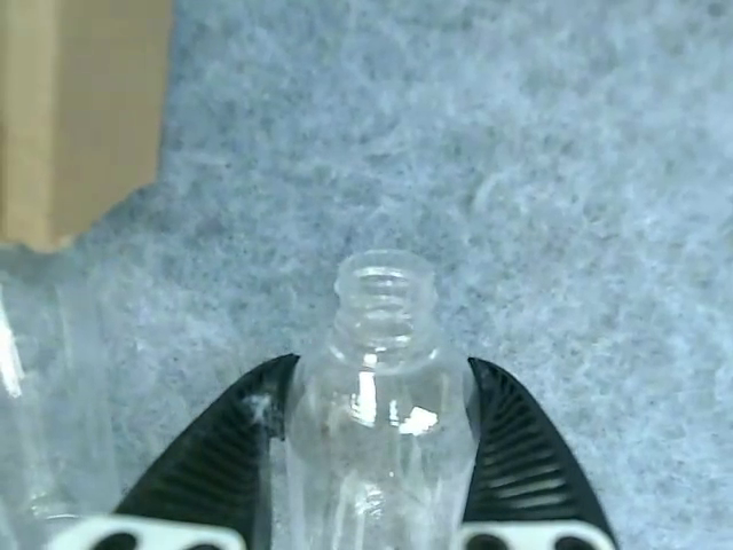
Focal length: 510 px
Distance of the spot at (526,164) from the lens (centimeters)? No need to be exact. 10
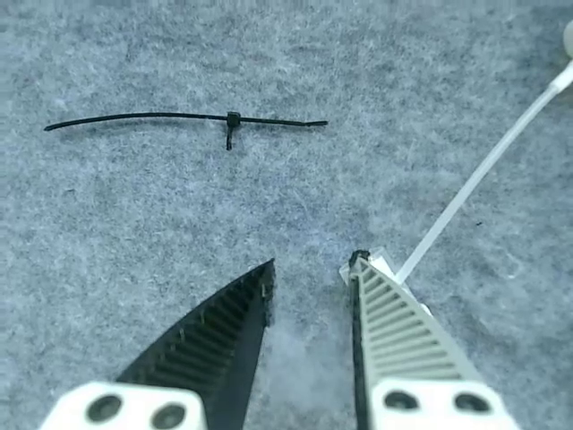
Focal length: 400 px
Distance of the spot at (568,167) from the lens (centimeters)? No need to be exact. 14
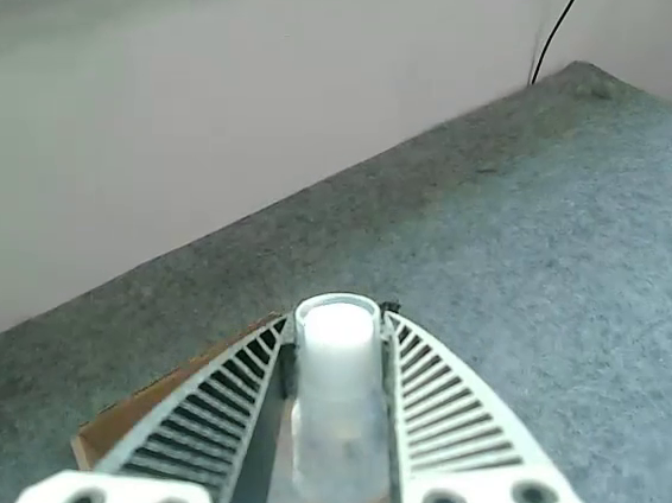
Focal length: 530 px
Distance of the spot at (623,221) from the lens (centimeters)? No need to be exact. 46
